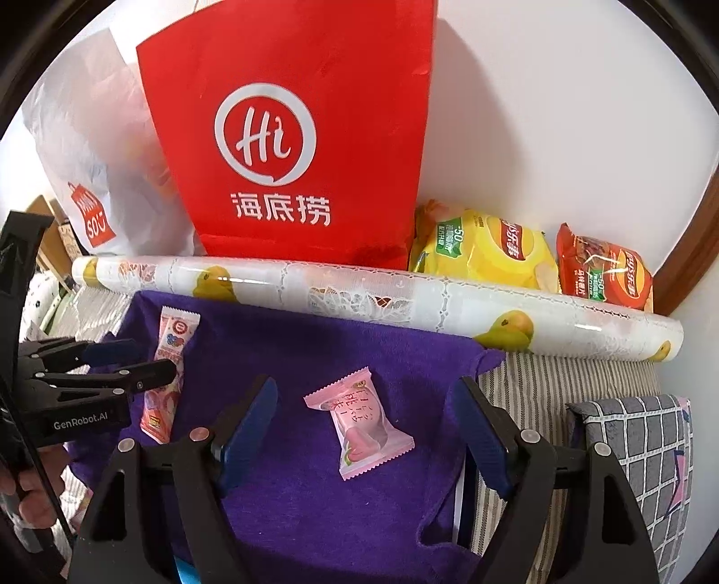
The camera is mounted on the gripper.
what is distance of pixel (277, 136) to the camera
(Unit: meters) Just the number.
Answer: 0.156
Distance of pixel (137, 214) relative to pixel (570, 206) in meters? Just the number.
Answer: 0.506
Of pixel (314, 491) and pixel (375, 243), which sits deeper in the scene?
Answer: pixel (375, 243)
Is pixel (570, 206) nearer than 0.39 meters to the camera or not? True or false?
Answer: true
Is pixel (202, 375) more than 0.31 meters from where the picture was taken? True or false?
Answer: false
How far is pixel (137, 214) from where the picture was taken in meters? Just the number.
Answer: 0.210
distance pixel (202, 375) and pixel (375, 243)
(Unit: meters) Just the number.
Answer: 0.188
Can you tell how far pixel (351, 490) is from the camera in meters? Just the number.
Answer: 0.157
